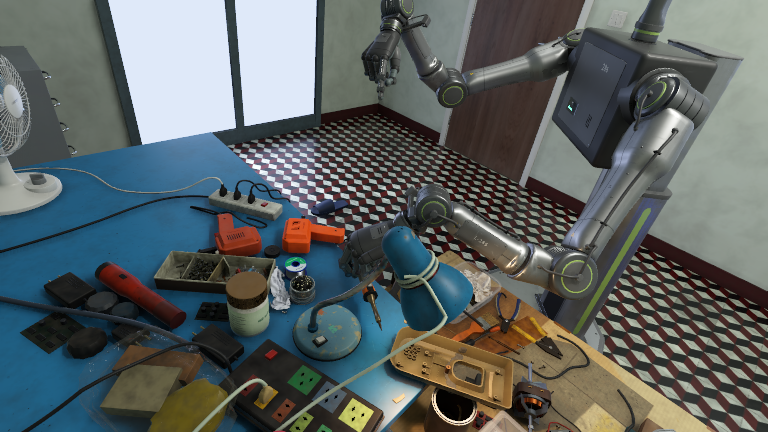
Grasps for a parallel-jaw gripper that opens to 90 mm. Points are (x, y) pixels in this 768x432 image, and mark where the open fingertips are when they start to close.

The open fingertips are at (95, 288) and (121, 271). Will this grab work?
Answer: No

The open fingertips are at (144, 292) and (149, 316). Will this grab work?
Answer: No

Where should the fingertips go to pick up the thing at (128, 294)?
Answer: [[124, 309], [157, 291]]

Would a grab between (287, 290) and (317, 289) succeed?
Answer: Yes

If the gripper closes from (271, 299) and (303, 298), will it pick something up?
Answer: No

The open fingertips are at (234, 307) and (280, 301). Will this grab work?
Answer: No

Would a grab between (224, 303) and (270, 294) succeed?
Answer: Yes

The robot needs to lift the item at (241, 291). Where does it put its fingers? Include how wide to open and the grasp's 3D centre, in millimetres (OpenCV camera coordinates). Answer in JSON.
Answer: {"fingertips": [[223, 299], [270, 292]], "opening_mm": 90, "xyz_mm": [-272, 160, 796]}

